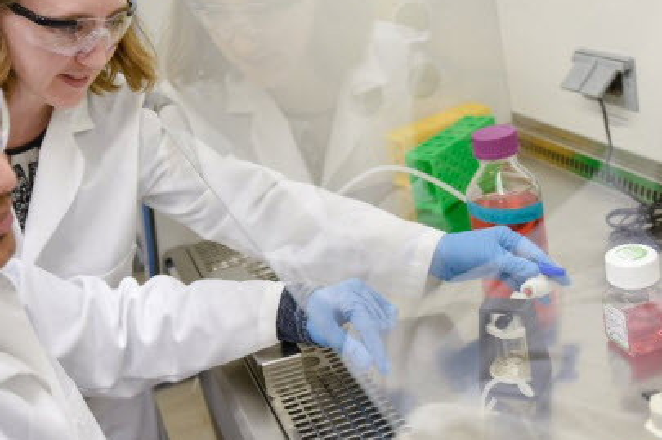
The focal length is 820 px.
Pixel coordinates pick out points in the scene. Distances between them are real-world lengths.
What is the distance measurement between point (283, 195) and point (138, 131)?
43 centimetres

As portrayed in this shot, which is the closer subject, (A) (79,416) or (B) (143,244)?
(A) (79,416)

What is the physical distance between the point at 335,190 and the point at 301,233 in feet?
0.26

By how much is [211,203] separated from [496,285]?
24.3 inches

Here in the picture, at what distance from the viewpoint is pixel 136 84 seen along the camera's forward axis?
1542mm

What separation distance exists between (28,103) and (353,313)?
751 millimetres

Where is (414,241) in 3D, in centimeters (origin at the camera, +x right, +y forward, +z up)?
(11, 110, -3)

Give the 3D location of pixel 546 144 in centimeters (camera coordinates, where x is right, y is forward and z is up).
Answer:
(38, 148, 13)

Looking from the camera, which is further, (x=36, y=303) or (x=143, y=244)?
(x=143, y=244)

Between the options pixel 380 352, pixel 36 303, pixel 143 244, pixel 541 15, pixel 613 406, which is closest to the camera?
pixel 613 406

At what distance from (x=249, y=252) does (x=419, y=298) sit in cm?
51

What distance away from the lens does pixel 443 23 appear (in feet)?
4.44

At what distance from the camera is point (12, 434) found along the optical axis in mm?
878

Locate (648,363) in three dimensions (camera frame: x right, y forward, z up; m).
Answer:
(0.34, 0.91, -0.16)

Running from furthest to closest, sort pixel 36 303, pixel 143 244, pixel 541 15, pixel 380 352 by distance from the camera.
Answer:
pixel 143 244 > pixel 541 15 > pixel 36 303 > pixel 380 352

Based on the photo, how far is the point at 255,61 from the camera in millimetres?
1258

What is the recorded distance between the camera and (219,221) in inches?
58.3

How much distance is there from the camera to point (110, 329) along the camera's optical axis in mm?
1232

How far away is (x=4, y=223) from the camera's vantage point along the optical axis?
2.95ft

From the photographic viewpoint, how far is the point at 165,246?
1.93 metres

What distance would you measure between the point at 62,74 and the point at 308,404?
685mm

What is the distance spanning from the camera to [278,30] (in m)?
1.22

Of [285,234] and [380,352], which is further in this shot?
[285,234]
